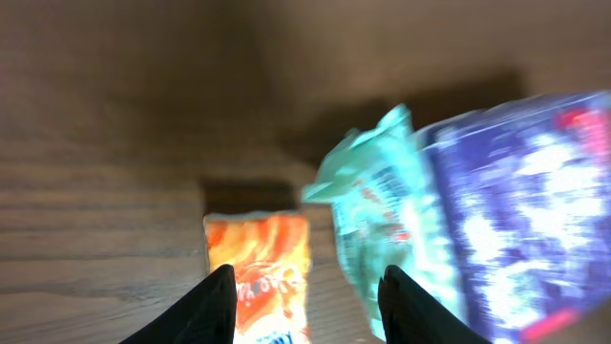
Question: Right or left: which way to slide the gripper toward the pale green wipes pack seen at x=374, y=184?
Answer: Right.

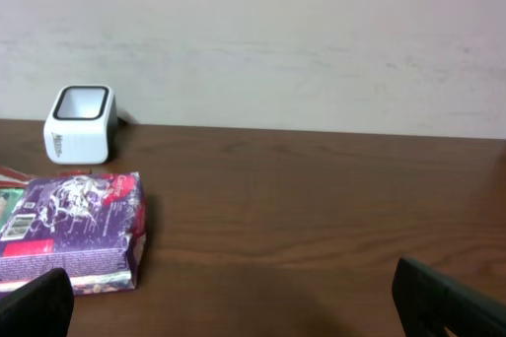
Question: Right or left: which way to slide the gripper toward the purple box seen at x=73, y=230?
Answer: Left.

